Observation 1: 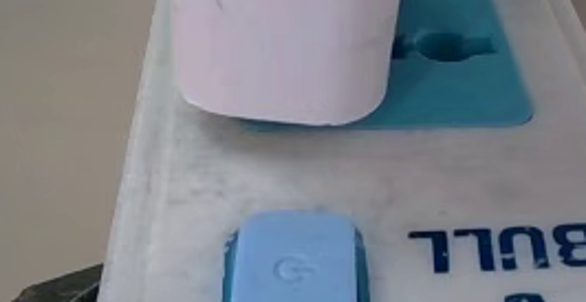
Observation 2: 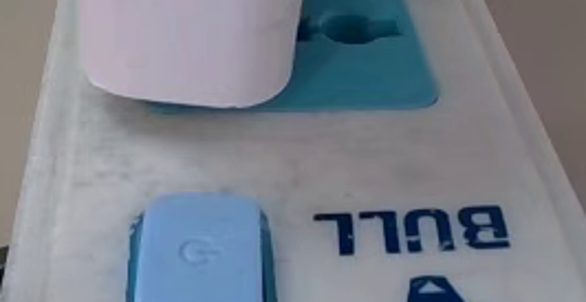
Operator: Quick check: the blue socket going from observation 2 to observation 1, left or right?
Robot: Right.
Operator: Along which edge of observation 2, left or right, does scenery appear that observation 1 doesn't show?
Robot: Right.
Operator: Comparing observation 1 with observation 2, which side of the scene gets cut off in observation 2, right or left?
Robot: Left.
